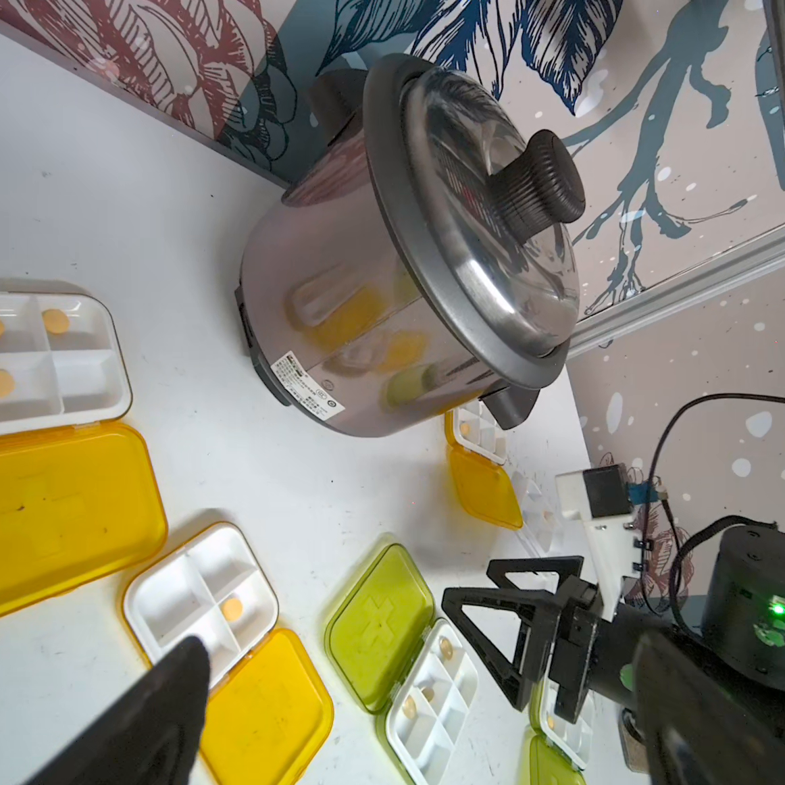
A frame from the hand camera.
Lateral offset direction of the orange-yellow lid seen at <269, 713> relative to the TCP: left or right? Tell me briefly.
Hmm, left.

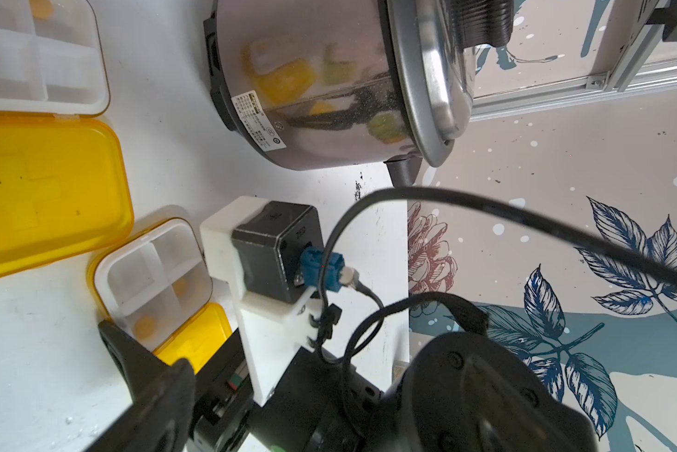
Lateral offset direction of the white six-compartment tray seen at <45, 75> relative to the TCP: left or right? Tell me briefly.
Hmm, left.

